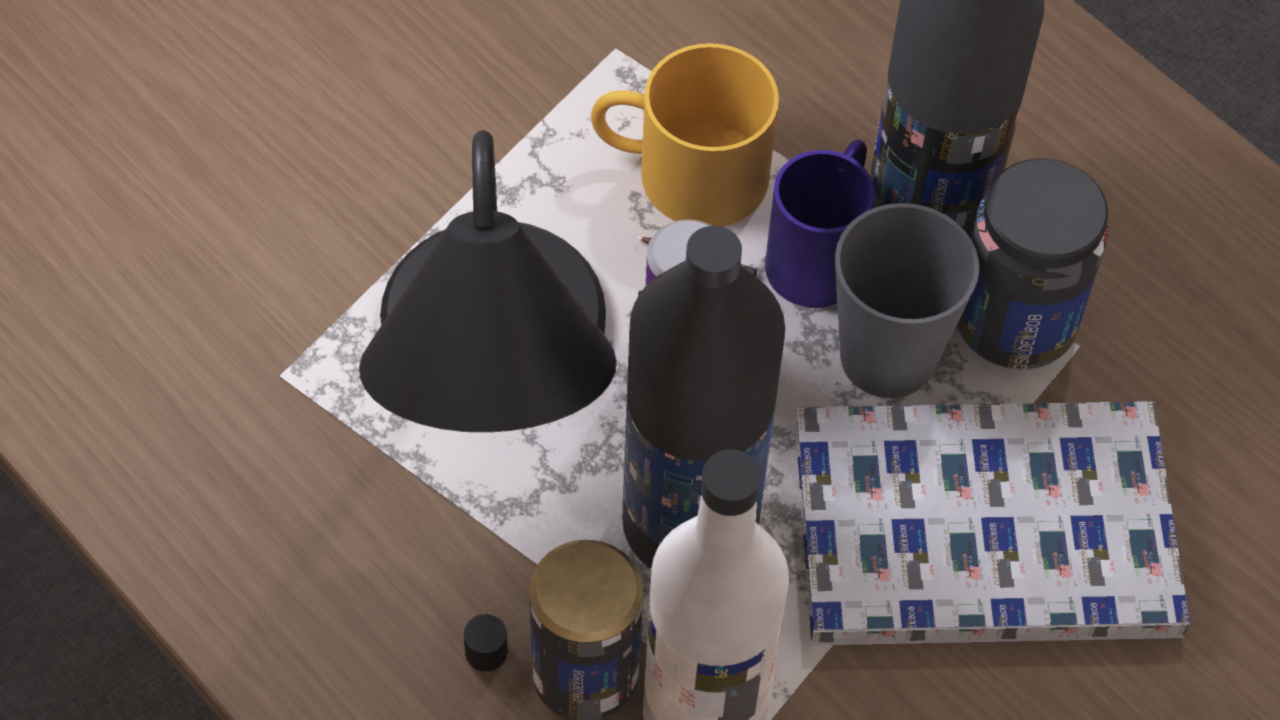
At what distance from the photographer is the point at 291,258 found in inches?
67.65

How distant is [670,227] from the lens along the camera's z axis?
1.575m

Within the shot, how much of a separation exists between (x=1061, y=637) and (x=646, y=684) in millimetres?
272

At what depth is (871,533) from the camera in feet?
5.230

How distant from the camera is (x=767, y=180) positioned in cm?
173.9

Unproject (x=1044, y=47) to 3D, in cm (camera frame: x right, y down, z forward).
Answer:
(29.3, -22.7, 182.9)

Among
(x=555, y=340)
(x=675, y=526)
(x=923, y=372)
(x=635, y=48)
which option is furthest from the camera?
(x=635, y=48)

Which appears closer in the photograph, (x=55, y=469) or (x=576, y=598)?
(x=576, y=598)

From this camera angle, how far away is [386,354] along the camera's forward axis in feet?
4.707

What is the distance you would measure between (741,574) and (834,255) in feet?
1.190

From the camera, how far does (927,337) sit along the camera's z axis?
1.589 metres

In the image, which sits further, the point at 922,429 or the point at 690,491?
the point at 922,429

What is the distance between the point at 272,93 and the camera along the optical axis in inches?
70.51

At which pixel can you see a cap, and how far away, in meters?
[485,642], 1.543 meters

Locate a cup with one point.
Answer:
(903, 283)

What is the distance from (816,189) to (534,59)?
24.8 cm

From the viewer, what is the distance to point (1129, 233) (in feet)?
5.727

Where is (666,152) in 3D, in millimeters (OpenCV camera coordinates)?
(18, -138, 1681)

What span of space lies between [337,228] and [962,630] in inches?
20.11
